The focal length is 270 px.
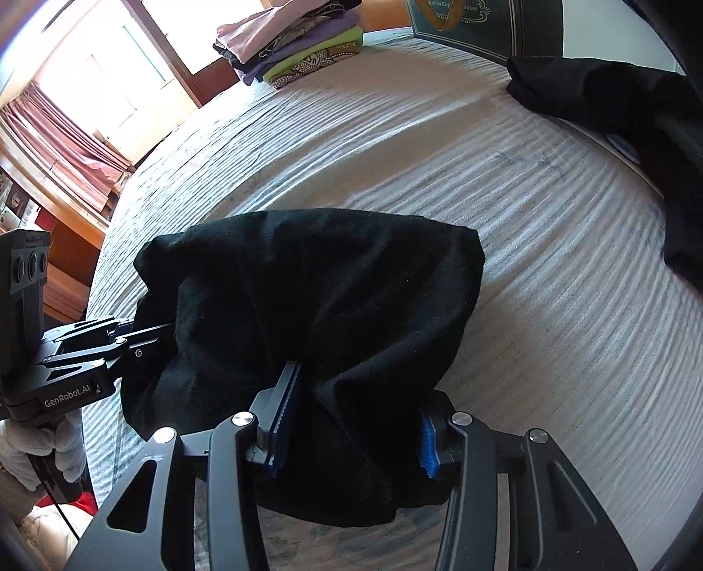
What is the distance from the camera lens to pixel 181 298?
0.413ft

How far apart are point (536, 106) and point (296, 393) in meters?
0.303

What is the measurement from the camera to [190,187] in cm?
26.9

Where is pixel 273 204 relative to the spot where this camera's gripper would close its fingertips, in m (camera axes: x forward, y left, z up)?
(0.072, 0.062, 0.110)

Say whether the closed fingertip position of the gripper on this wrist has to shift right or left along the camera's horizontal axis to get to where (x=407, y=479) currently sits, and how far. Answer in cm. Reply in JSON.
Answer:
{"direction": "right", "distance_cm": 2.1}

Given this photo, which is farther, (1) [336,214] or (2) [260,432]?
(1) [336,214]

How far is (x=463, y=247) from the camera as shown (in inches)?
3.91

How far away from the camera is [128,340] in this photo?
0.122 metres

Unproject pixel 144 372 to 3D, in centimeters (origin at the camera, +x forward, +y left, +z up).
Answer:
(12.7, 12.7, -4.7)

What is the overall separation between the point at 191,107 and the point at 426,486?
401.9cm

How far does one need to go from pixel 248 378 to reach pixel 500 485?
126 mm

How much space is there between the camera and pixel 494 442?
0.061 meters

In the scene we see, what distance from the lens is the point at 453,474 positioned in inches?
2.38

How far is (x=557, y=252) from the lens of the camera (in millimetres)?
121

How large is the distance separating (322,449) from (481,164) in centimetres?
19.9

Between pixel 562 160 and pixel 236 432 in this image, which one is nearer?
pixel 236 432

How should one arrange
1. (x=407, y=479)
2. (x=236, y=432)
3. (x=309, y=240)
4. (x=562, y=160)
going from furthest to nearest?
(x=562, y=160), (x=309, y=240), (x=407, y=479), (x=236, y=432)

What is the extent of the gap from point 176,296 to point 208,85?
1650 millimetres

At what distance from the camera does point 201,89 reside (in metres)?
1.024

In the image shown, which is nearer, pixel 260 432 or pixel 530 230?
pixel 260 432

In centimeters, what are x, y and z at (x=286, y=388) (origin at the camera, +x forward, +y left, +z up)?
(8.9, 2.2, -3.2)

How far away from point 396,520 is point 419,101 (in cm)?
33.1

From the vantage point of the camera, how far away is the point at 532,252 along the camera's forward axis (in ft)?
0.415

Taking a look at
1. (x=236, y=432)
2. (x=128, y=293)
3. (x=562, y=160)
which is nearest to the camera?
(x=236, y=432)

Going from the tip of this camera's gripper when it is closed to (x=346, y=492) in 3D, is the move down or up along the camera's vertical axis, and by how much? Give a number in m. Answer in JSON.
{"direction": "down", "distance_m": 0.038}

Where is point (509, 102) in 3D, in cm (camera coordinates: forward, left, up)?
(18.5, -16.3, 19.8)

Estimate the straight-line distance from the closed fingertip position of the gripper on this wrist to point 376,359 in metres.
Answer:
0.045
